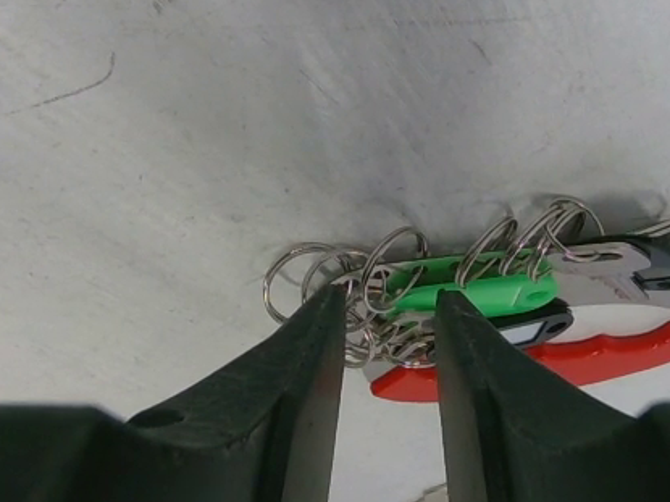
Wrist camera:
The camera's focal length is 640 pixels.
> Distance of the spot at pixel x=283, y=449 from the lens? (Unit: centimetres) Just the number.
7.1
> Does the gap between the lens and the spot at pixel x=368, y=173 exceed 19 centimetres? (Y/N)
N
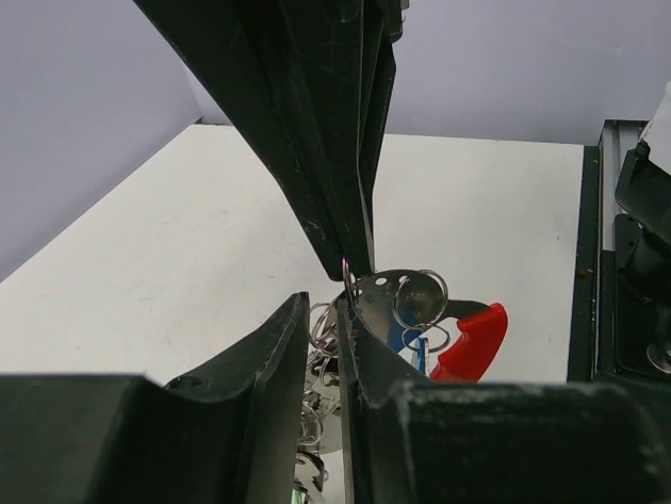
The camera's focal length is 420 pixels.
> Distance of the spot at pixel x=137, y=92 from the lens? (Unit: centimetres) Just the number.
74.4
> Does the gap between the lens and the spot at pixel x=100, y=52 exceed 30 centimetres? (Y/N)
Y
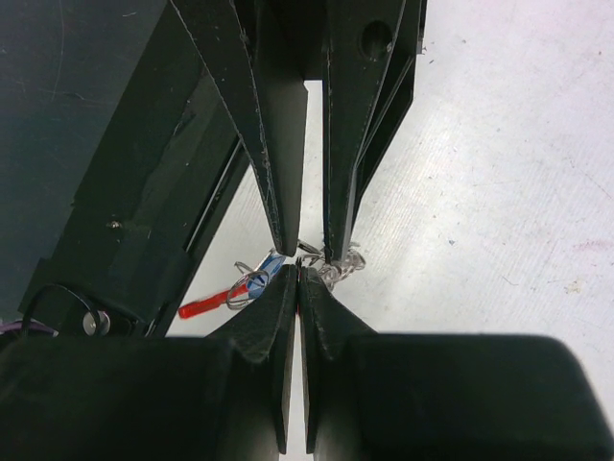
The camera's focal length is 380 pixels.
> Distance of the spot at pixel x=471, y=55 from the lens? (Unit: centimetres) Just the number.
38.3
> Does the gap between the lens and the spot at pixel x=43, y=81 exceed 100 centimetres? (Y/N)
N
